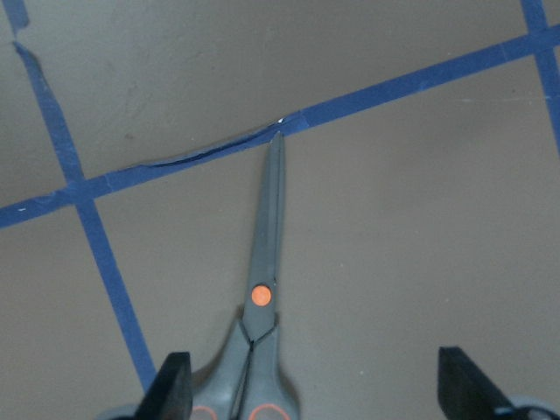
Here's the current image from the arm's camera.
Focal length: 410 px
(1) Which gripper-frame move puts the fingers right at the scissors?
Solution: 3.2 centimetres to the left, 3.9 centimetres down, 4.5 centimetres forward
